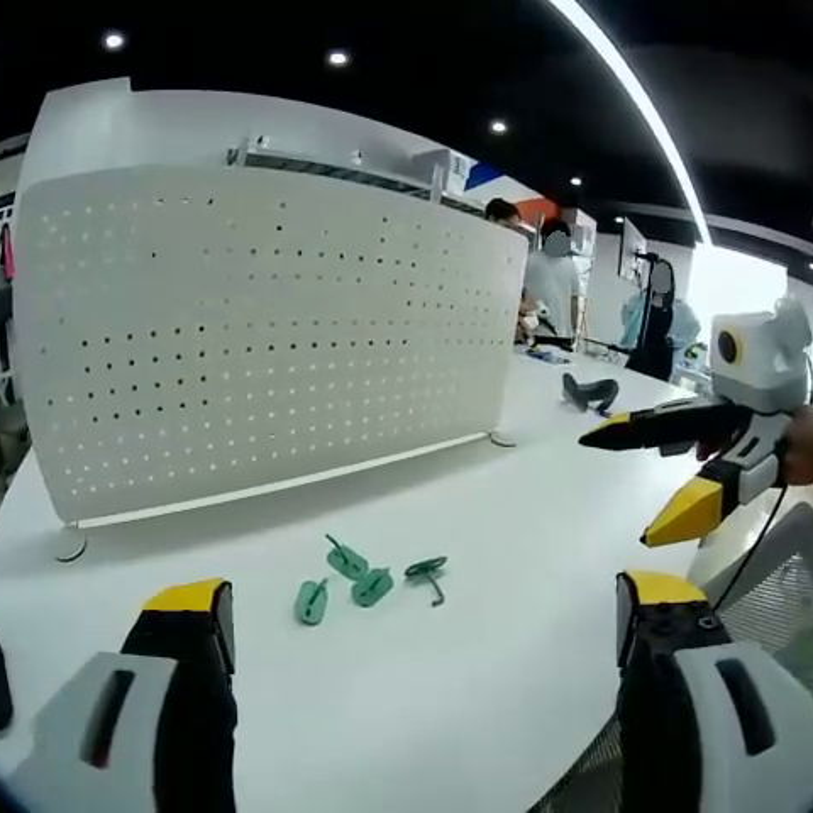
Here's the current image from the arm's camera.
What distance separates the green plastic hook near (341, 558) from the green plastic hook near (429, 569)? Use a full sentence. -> As the crow flies, the green plastic hook near (341, 558) to the green plastic hook near (429, 569) is 8.5 cm.
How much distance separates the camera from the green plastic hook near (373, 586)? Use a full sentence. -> The z-distance from the camera to the green plastic hook near (373, 586) is 29.2 cm.
